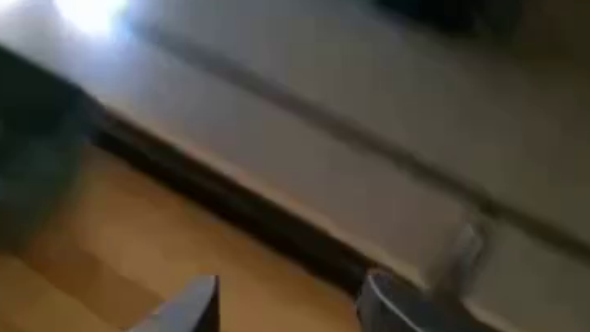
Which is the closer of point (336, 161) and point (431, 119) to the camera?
point (336, 161)

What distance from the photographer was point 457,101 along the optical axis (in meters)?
2.210

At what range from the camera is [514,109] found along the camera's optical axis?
2267mm

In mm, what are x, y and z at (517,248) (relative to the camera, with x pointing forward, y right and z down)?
(1659, 676, 256)

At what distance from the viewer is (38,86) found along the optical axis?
29.6cm

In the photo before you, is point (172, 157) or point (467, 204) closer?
point (172, 157)

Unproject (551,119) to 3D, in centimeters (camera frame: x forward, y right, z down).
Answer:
(228.3, 104.9, -18.8)

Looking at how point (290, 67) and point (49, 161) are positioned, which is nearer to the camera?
point (49, 161)

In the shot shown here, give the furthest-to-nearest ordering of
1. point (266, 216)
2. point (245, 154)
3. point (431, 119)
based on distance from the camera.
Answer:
point (431, 119) > point (245, 154) > point (266, 216)

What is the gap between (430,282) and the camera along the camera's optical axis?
0.294 meters

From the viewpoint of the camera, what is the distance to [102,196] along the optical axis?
31.3 centimetres

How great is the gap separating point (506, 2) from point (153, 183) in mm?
2797

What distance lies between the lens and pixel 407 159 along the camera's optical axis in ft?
6.089

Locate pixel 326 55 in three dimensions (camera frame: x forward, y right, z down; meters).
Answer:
(2.232, 0.124, -0.450)

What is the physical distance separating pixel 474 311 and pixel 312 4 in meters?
2.400

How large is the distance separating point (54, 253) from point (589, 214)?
1960mm

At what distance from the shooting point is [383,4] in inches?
106.84

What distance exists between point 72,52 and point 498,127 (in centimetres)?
163.8

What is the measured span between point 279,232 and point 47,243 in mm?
133

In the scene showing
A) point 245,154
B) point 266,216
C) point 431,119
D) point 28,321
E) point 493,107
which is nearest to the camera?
point 28,321

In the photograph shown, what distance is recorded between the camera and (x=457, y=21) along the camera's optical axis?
265.0 centimetres

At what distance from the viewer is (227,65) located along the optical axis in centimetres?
202.3

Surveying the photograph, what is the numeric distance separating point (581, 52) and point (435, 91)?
1079mm
